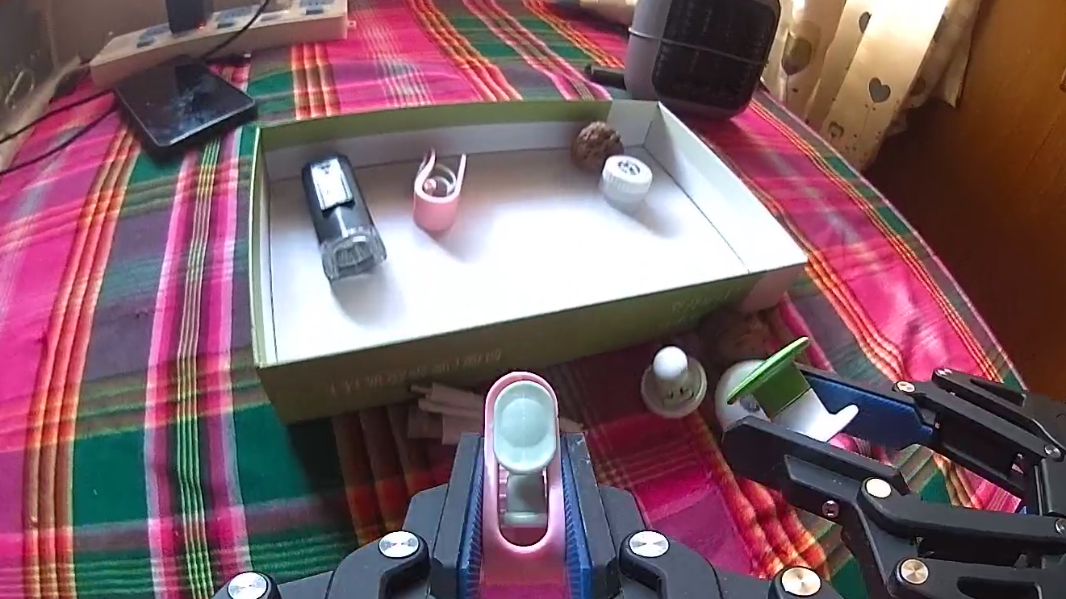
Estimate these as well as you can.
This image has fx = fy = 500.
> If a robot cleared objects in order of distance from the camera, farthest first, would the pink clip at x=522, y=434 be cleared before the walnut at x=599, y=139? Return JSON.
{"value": "no"}
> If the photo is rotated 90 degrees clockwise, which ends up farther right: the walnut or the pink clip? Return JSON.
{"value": "the walnut"}
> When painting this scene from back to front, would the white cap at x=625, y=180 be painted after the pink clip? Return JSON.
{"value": "no"}
